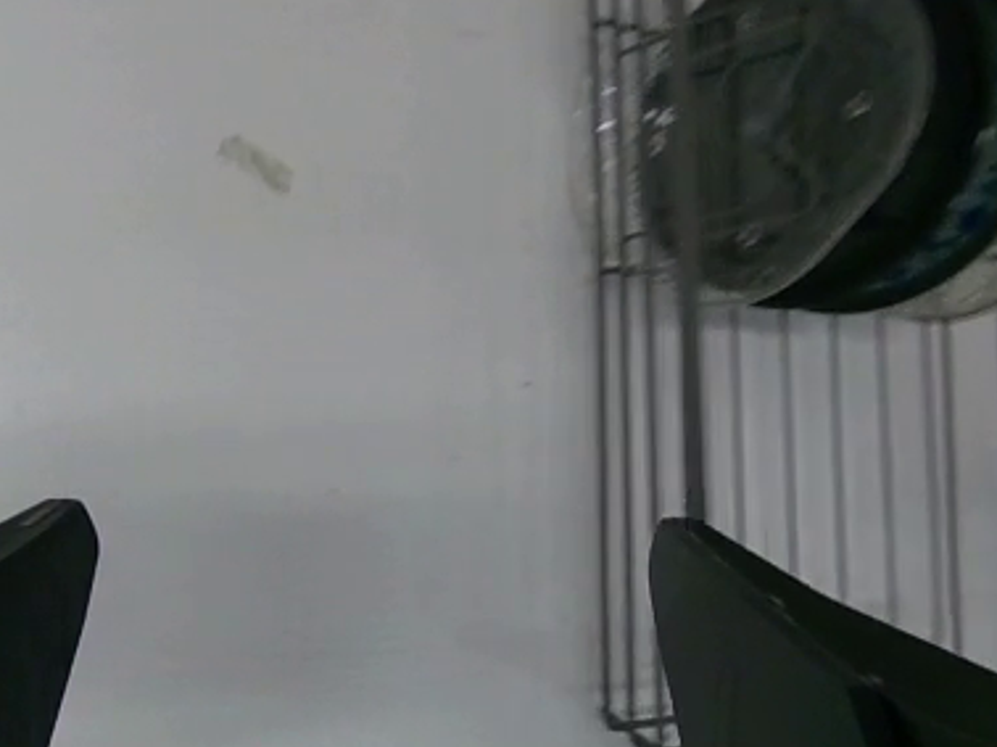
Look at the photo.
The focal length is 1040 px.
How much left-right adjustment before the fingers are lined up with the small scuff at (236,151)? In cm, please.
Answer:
left 6.3
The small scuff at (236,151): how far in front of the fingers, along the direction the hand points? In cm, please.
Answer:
24.9
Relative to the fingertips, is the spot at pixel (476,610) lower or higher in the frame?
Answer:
lower
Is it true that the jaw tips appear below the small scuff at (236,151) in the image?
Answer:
yes
